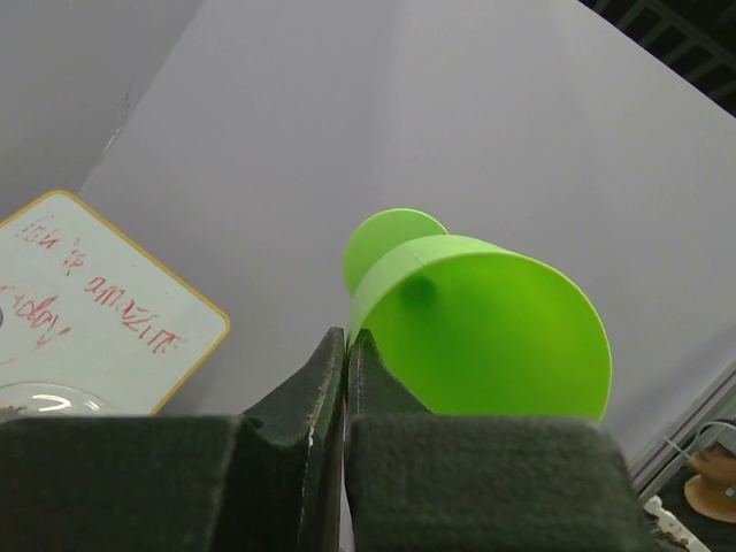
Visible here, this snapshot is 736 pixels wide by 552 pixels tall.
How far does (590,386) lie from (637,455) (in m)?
0.69

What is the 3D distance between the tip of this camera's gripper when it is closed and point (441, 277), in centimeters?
7.4

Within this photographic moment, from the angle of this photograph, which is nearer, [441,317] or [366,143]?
[441,317]

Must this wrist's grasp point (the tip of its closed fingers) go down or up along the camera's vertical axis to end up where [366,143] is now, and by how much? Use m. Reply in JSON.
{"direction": "up", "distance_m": 0.241}

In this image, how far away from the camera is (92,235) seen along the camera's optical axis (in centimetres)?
67.1

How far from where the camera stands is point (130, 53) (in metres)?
0.70

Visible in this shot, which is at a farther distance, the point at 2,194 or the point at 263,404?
the point at 2,194

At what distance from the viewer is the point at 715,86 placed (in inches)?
87.51

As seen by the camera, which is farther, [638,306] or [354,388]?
[638,306]

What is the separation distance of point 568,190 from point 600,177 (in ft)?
0.16

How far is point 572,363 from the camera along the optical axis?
16.0 centimetres

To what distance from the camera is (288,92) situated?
736 mm

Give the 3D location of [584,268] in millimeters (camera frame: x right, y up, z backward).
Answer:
(327, 20, -689)

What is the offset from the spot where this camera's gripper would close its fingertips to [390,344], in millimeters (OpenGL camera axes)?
(15, -9, -52)

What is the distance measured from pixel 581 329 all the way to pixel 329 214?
62.1 centimetres

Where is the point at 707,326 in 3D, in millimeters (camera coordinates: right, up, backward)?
(506, -67, -670)

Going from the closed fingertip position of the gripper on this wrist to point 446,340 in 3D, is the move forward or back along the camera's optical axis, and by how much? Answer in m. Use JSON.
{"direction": "forward", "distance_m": 0.054}

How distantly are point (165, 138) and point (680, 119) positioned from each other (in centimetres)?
82.0

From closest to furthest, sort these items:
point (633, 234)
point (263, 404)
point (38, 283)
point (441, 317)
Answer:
point (263, 404)
point (441, 317)
point (38, 283)
point (633, 234)

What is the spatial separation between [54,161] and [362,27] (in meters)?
0.54

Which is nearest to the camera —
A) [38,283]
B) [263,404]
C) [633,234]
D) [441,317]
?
[263,404]

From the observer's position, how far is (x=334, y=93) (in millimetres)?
724

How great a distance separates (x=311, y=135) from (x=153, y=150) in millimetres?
289

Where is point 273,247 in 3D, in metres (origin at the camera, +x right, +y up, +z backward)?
(-0.168, 0.057, -0.767)

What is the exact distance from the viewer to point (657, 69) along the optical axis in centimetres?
64.4

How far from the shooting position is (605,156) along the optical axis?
667 mm

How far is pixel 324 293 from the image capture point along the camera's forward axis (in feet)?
2.49
